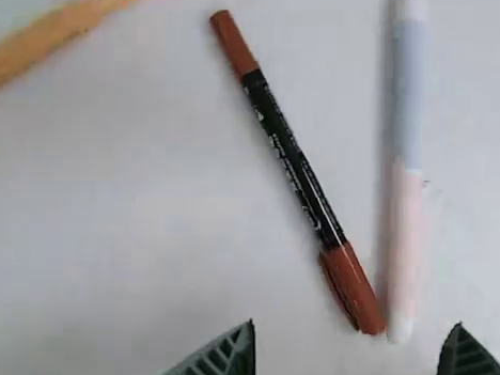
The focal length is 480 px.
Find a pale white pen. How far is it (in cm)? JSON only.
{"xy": [403, 184], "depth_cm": 20.0}
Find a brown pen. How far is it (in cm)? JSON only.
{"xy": [296, 174], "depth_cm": 19.1}
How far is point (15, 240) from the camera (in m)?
0.188
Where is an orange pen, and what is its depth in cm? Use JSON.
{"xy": [35, 45], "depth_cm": 17.5}
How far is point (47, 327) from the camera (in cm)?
19.4
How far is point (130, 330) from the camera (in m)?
0.198
